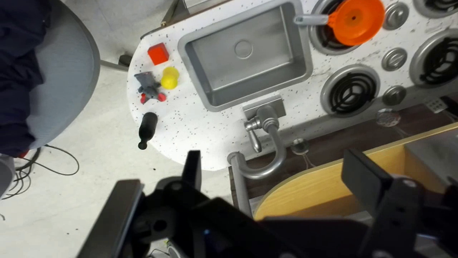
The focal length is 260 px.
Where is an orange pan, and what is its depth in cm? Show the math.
Position in the image: (361, 21)
Opposite edges: (294, 23), (383, 23)
Apparent size = 383 - 294 = 89 px
Real size ≈ 16.0 cm
Distance from the camera = focal length × real size / apparent size = 260 × 16.0 / 89 = 46.7 cm
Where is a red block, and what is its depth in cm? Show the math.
Position in the image: (158, 53)
Opposite edges: (149, 57), (167, 50)
Apparent size = √((167 - 149)² + (57 - 50)²) = 19 px
Real size ≈ 3.5 cm
Distance from the camera = focal length × real size / apparent size = 260 × 3.5 / 19 = 47.9 cm
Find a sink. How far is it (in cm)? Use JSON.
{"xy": [247, 53], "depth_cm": 60.2}
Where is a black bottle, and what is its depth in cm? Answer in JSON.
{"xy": [147, 129], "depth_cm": 54.0}
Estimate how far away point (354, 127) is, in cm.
63.8
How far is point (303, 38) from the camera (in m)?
0.52
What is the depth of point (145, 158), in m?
1.37
